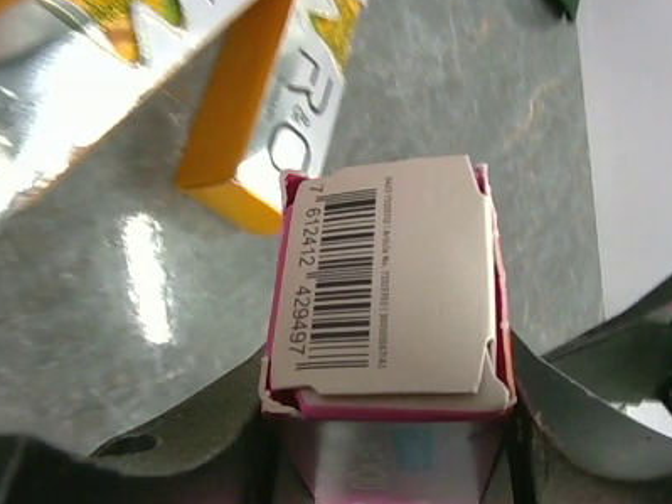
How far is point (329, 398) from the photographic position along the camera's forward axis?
85mm

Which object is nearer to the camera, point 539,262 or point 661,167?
point 539,262

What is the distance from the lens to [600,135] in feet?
2.60

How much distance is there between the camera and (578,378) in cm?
22.4

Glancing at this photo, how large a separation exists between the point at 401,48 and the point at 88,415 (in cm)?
31.0

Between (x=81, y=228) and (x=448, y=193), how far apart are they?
0.676 feet

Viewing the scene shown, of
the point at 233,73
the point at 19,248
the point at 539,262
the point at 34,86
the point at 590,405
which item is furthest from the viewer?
the point at 539,262

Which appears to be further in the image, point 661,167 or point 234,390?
point 661,167

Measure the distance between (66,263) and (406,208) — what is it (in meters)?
0.20

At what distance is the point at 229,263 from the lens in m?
0.33

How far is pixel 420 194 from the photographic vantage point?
0.10 meters

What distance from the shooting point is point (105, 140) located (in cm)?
27.5

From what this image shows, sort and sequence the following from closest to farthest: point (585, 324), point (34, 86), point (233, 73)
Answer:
point (34, 86) < point (233, 73) < point (585, 324)

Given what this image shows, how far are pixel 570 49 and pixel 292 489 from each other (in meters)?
0.74

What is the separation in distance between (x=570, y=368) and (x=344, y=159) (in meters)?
0.21

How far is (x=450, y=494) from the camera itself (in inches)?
4.18

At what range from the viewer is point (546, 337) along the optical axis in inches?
25.23

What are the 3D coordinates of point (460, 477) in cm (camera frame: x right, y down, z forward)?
(1.9, 3.4, 9.9)

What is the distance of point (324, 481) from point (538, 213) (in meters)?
0.57

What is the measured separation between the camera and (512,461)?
87 millimetres

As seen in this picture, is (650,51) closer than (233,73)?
No

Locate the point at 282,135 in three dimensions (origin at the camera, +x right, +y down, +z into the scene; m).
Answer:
(-0.023, -0.051, 0.295)

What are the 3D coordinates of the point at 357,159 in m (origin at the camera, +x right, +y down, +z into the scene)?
(0.014, -0.057, 0.408)
